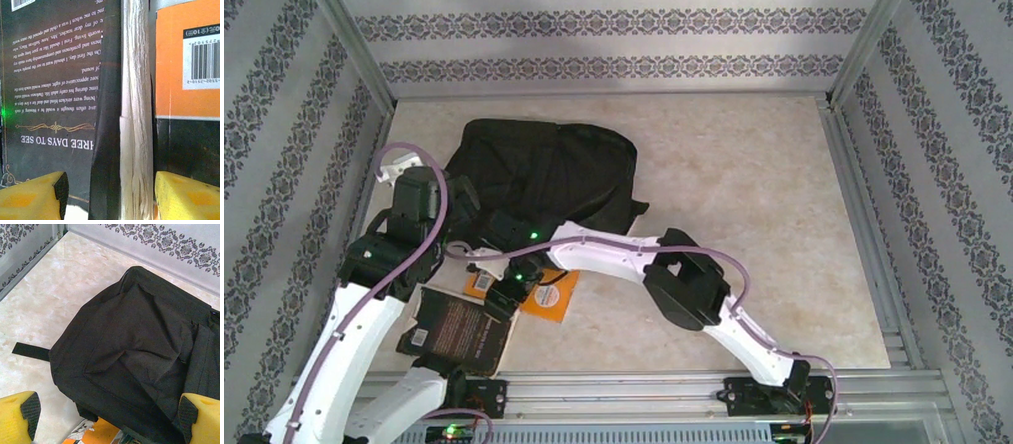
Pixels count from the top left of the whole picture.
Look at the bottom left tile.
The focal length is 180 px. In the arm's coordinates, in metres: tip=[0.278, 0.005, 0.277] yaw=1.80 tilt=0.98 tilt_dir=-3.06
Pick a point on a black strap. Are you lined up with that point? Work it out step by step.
Black strap: at (30, 351)
Going straight down, the gripper lands at: (76, 425)
Gap right in the image ≈ -0.105 m
Gap up in the image ≈ 0.135 m
Image right, in the arm's axes = (cos(yaw), sin(yaw)) = (cos(1.80), sin(1.80)) = (-0.227, 0.974)
Image up, in the arm's axes = (-sin(yaw), cos(yaw)) = (-0.974, -0.227)
Move = gap right × image right + gap up × image up = -0.105 × (-0.227, 0.974) + 0.135 × (-0.974, -0.227) = (-0.108, -0.133) m
Goal = tip + move = (0.278, 0.005) + (-0.108, -0.133) = (0.170, -0.128) m
Length of the move = √((-0.108)² + (-0.133)²) = 0.171 m
Lined up (within 0.02 m)? 0.171 ≥ 0.02, so no
